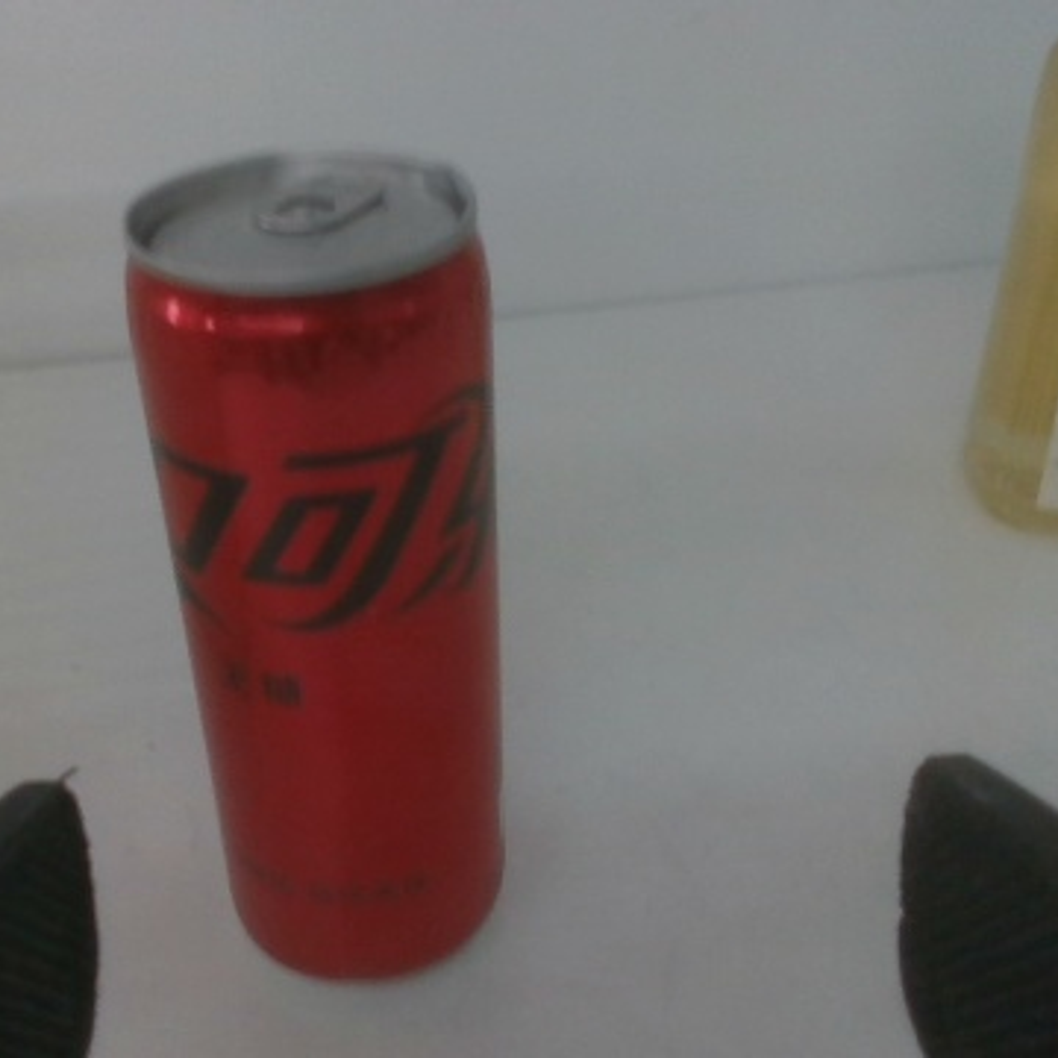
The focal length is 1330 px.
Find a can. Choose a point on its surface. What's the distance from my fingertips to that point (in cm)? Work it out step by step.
Where the fingertips would meet: pixel (502, 856), depth ~ 11.9 cm
Can: pixel (321, 559), depth ~ 19.1 cm
Ahead = object depth - fingertip depth = 19.1 - 11.9 = 7.2 cm
Right of the fingertips ~ -2.4 cm
Down from the fingertips ~ -2.5 cm
Straight-line distance = sqrt(ahead**2 + right**2 + down**2) = sqrt(7.2**2 + (-2.4)**2 + (-2.5)**2) = 8.0 cm
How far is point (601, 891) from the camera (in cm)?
27.4
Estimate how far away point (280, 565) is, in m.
0.19
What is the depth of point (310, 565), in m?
0.19
